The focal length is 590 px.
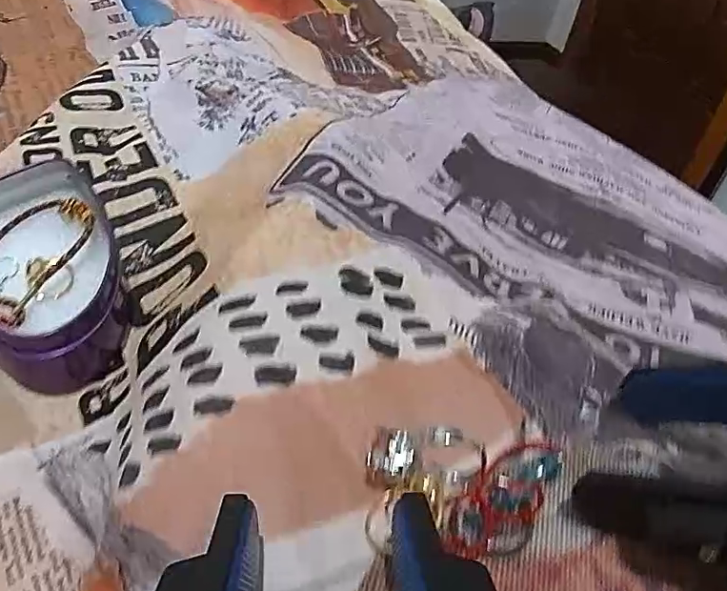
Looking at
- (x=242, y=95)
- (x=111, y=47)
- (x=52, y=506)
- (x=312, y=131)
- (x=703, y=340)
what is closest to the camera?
(x=52, y=506)

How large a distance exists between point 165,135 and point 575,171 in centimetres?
23.5

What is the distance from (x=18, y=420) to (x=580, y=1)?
227.1cm

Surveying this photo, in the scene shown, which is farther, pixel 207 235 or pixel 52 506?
pixel 207 235

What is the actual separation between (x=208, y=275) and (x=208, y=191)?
74mm

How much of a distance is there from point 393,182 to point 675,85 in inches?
73.57

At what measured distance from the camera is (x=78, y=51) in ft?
1.643

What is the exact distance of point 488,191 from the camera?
29.0 cm

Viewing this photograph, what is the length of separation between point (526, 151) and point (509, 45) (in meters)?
1.957

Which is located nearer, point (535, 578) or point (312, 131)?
point (535, 578)

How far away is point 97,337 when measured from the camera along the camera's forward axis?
0.200 m

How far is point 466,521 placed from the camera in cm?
13.7

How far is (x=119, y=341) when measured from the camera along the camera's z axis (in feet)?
0.701

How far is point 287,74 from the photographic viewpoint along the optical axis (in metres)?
0.402

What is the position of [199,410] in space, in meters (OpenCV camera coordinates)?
(-0.045, 0.031, 0.156)

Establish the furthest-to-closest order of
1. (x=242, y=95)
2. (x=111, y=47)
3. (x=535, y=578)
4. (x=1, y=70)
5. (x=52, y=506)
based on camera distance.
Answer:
(x=111, y=47) → (x=1, y=70) → (x=242, y=95) → (x=52, y=506) → (x=535, y=578)

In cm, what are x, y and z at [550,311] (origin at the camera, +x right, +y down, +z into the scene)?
(6.9, 0.5, 21.0)

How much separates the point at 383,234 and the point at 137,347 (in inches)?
4.06

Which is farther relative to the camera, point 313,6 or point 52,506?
point 313,6

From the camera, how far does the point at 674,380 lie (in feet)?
0.490

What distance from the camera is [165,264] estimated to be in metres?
0.241

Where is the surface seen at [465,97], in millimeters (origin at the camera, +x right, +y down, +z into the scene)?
(69, -134, 375)

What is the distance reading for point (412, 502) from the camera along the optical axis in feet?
0.375
